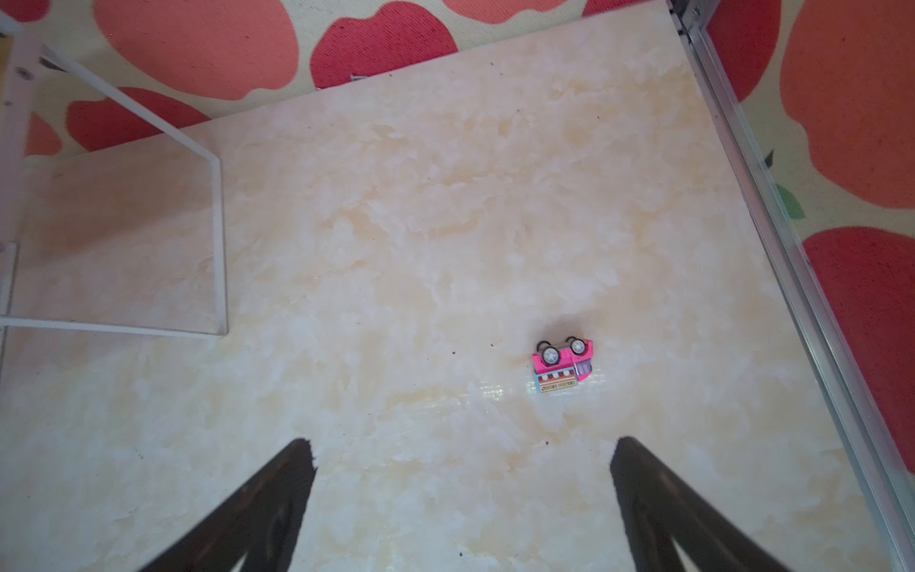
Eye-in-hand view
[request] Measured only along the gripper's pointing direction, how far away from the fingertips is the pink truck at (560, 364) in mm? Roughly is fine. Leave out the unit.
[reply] 127
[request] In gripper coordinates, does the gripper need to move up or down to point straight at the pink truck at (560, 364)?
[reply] down
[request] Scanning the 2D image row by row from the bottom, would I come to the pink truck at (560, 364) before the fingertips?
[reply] no
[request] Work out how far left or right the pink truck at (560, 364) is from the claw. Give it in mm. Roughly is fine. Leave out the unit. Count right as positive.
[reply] 78
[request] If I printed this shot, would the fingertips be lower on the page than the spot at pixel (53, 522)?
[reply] no
